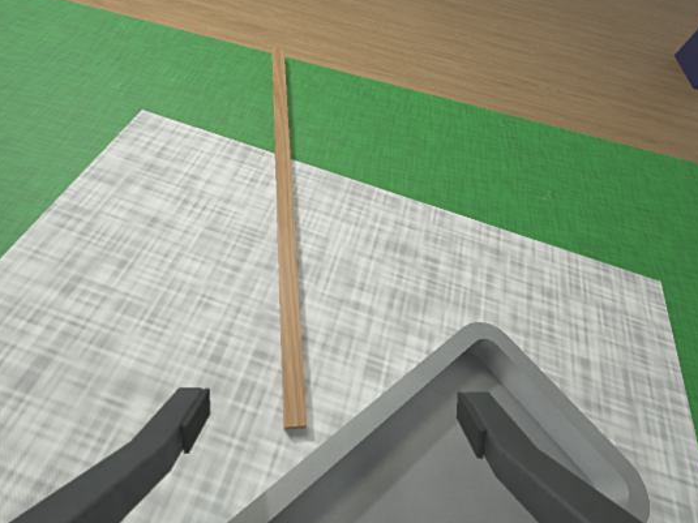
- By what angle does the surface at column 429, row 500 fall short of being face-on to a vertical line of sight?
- 0°.
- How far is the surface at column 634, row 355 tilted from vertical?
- 90°.
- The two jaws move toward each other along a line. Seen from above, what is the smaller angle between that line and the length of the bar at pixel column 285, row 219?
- 83°.
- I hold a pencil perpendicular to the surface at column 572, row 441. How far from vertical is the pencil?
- 90°.
